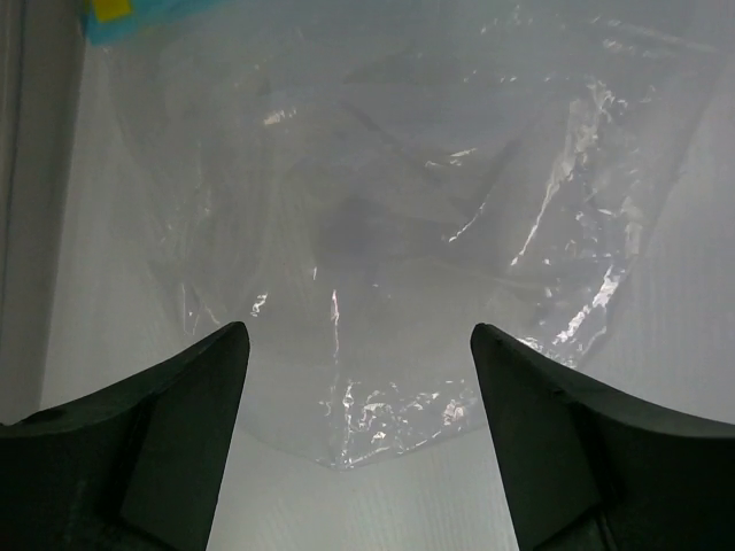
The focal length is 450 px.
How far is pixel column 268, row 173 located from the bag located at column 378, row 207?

Roughly 48 millimetres.

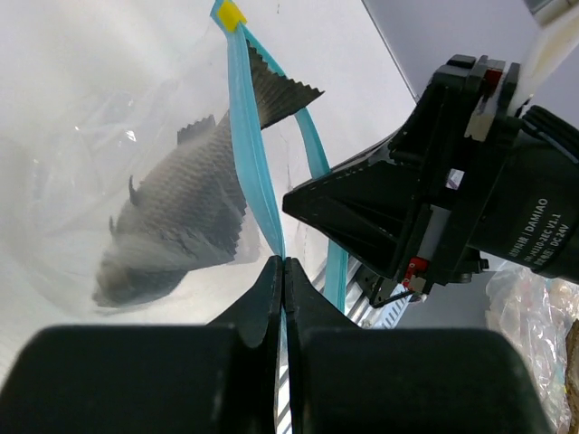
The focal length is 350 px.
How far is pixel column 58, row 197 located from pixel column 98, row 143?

Roughly 61 millimetres.

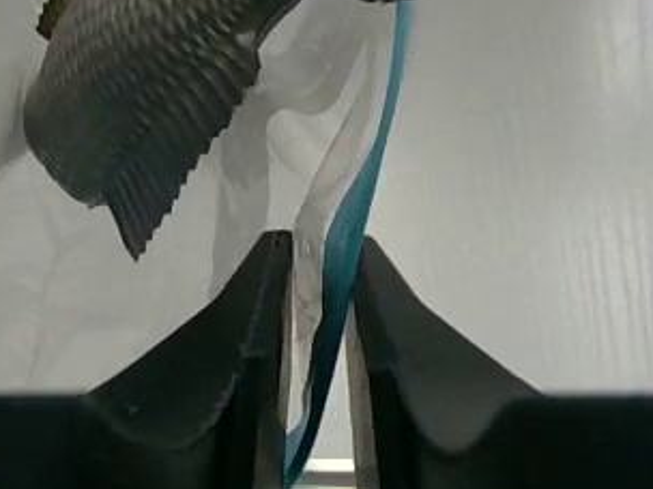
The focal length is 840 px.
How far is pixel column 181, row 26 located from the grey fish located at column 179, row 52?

Roughly 5 millimetres.

